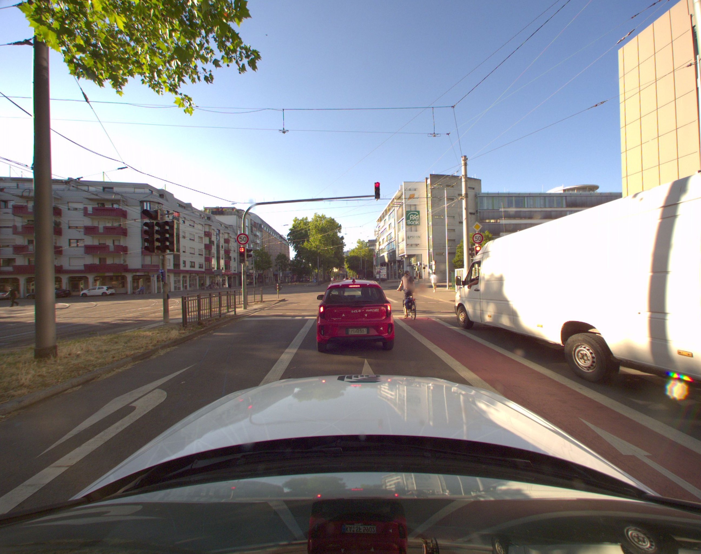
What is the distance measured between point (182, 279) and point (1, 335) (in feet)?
169

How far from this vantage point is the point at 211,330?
7764mm

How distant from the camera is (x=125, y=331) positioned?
26.5 feet

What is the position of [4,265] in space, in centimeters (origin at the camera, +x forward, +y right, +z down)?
(3934, -5268, -143)

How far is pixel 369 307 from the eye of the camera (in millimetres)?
5217

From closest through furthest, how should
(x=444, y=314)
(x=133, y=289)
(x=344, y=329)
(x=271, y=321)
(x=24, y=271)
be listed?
(x=344, y=329), (x=271, y=321), (x=444, y=314), (x=24, y=271), (x=133, y=289)

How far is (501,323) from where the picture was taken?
19.5ft

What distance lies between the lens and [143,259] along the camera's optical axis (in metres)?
40.6

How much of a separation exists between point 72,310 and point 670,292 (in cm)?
2605

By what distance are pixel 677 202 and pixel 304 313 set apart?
418 inches

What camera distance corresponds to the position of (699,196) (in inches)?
106

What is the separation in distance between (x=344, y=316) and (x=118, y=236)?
164 feet

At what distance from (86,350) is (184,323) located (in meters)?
3.21

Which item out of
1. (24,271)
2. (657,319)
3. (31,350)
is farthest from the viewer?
(24,271)

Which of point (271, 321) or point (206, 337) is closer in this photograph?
point (206, 337)

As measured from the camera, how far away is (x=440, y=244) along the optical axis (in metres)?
61.9

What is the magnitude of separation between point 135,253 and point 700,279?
54.1 metres

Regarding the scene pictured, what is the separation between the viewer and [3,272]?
122 feet

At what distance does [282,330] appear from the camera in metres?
7.73

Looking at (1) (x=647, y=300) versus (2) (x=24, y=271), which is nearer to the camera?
(1) (x=647, y=300)

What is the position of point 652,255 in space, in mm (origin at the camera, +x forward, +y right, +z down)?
(3029, 3437, -226)

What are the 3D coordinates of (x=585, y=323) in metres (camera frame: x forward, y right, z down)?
(3.94, 3.45, 0.71)

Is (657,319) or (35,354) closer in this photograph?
(657,319)
